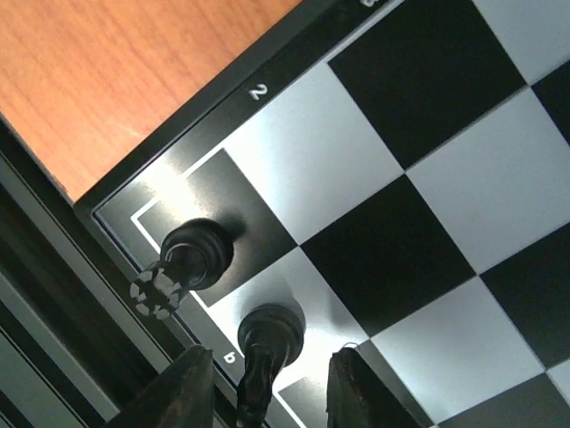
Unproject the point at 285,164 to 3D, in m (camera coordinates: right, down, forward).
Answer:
(0.000, -0.012, 0.101)

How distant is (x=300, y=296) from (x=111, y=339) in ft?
0.302

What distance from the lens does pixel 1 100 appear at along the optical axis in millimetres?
123

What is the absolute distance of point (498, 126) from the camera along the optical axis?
3.69 inches

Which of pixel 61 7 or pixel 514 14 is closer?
pixel 514 14

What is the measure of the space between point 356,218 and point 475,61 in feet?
0.143

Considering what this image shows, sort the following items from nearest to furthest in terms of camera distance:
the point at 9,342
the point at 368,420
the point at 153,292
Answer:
1. the point at 368,420
2. the point at 153,292
3. the point at 9,342

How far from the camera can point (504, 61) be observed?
0.298ft

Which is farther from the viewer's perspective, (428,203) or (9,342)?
(9,342)

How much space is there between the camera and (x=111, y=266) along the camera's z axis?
6.21 inches

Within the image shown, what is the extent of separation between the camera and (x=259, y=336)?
0.103m

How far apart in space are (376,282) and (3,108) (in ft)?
0.405

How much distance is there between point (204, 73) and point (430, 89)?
0.199 feet

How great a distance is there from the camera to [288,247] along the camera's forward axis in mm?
106

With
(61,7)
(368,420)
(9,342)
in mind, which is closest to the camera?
(368,420)

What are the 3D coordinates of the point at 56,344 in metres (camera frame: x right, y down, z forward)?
(-0.084, 0.048, 0.144)

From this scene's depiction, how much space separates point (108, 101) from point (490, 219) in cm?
11.0

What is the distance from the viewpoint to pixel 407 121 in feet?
0.314

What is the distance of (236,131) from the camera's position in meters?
0.101

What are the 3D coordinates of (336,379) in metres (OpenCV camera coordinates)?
(0.011, 0.035, 0.085)

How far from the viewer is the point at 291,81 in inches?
3.82
